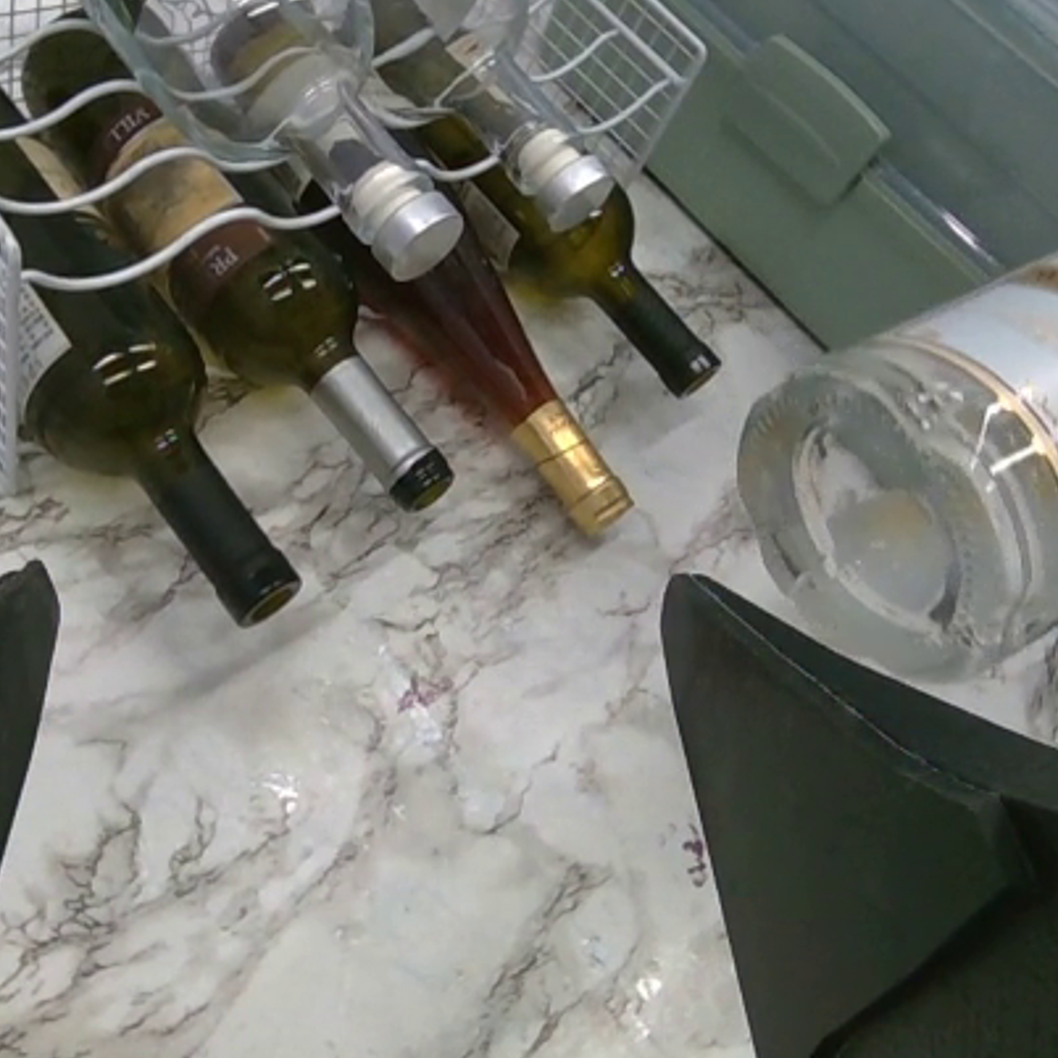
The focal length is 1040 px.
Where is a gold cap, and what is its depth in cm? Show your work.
Location: (580, 475)
Endpoints: (534, 416), (613, 522)
Span in pixels = sqrt((613 - 534)**2 + (522 - 416)**2) = 132 px
True span ~ 6.2 cm
Distance = focal length * true span / span in pixels = 1040 * 6.2 / 132 = 48.8 cm
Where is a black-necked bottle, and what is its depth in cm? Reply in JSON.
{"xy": [117, 375], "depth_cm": 39.0}
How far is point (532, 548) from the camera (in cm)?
49.6
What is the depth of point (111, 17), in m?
0.384
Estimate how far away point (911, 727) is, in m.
0.089
